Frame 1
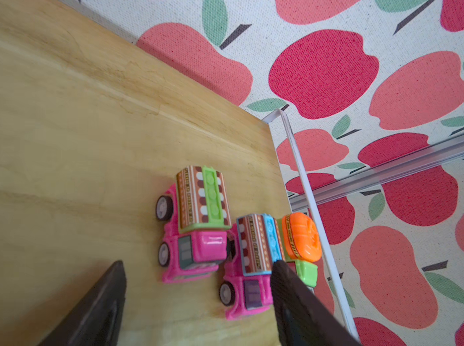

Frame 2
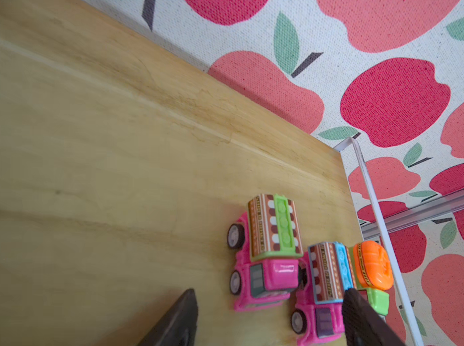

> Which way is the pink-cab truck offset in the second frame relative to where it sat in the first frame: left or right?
right
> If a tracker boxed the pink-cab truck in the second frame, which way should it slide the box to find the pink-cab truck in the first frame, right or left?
left
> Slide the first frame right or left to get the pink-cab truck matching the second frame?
right
